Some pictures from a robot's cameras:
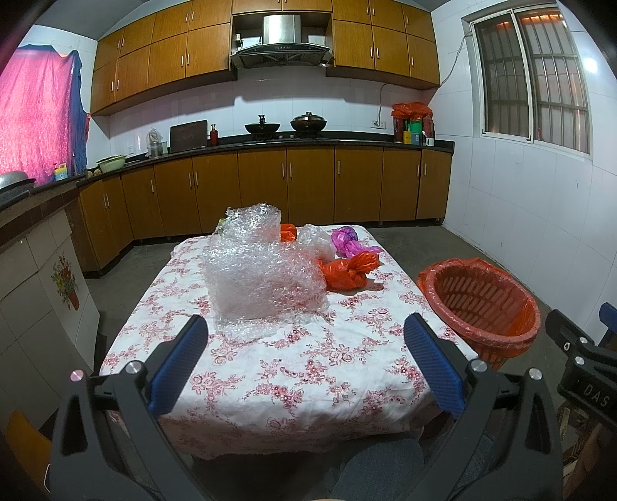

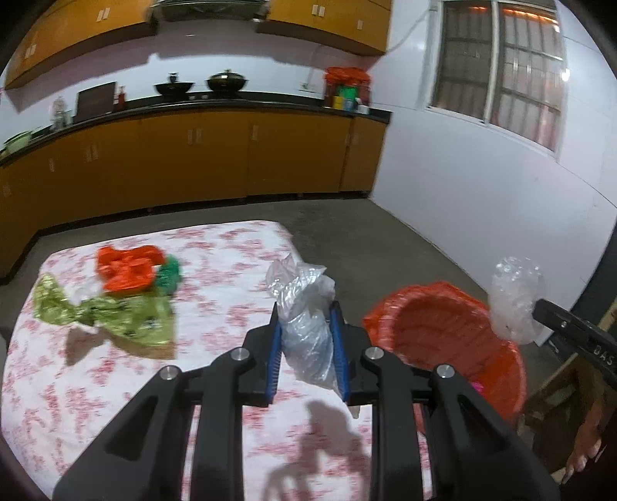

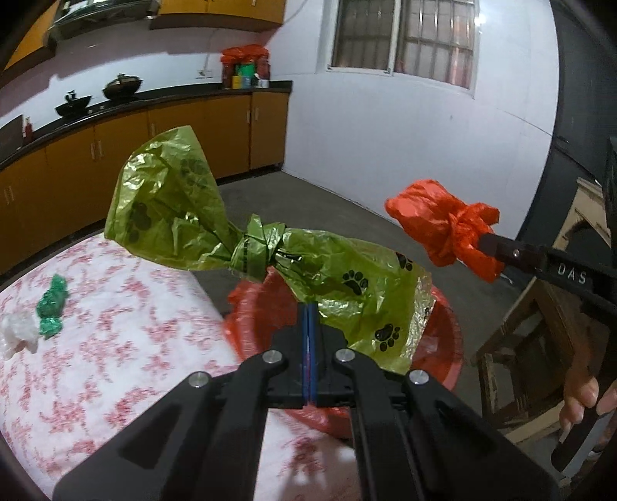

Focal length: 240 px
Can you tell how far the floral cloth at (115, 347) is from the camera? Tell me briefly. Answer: Approximately 18.4cm.
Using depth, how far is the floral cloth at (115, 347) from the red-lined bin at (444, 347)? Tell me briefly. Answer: Just about 40.0cm.
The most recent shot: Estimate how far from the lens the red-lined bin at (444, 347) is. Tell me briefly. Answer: Depth: 25.4cm.
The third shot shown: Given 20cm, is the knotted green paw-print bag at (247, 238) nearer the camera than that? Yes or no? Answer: Yes.
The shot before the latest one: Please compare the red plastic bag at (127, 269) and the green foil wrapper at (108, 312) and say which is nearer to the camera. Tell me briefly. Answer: It's the green foil wrapper.
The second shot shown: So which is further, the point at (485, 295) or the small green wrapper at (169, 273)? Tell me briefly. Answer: The point at (485, 295) lies farther out.
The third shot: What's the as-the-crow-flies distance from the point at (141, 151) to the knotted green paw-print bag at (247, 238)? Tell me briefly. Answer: 7.2cm or so.
